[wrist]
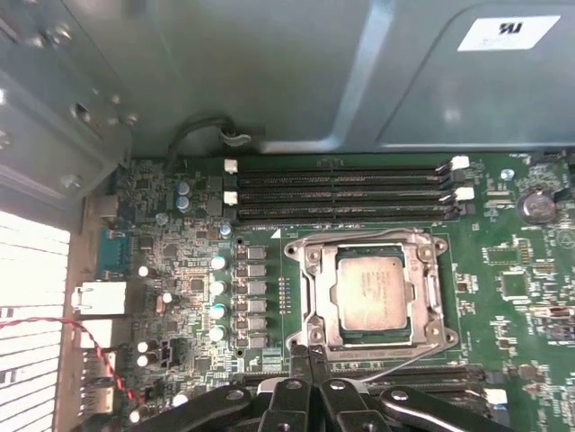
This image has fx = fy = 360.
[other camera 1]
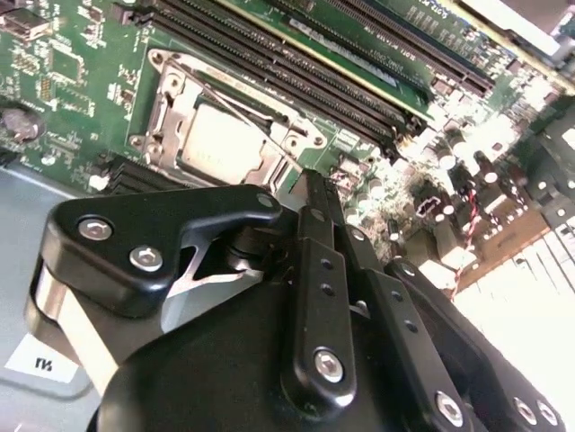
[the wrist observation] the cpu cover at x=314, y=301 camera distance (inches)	8
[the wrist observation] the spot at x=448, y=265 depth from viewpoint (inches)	9
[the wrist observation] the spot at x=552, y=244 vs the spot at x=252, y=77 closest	spot at x=252, y=77
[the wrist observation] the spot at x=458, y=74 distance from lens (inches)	6
